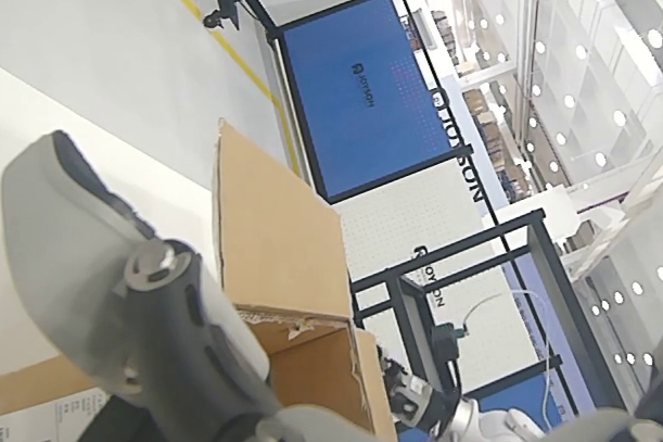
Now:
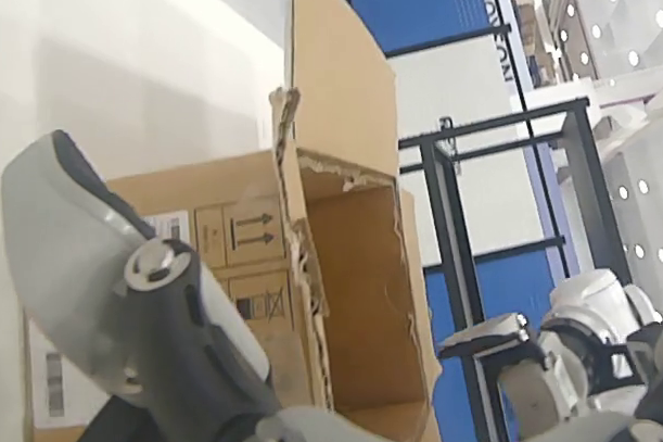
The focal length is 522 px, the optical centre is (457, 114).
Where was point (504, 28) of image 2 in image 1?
[465, 150]
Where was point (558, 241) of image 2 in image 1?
[553, 362]
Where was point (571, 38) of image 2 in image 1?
[538, 148]
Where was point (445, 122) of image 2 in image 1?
[419, 251]
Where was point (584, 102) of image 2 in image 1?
[539, 215]
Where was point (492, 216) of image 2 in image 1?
[478, 342]
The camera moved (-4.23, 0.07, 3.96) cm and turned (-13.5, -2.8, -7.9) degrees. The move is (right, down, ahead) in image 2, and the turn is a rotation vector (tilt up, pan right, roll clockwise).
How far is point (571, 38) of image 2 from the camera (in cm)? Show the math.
In image 1: (538, 148)
Lens distortion: small
Without the rotation = (538, 148) rotated by (13.5, 2.8, 7.9) degrees = (568, 37)
Parallax in x = 568 - 571 = -3 px, too small to triangulate
Estimated depth ≈ 627.7 cm
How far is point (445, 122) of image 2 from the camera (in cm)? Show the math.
In image 1: (419, 251)
Lens distortion: small
Without the rotation = (419, 251) rotated by (13.5, 2.8, 7.9) degrees = (436, 121)
Parallax in x = 436 - 445 = -9 px, too small to triangulate
Estimated depth ≈ 332.0 cm
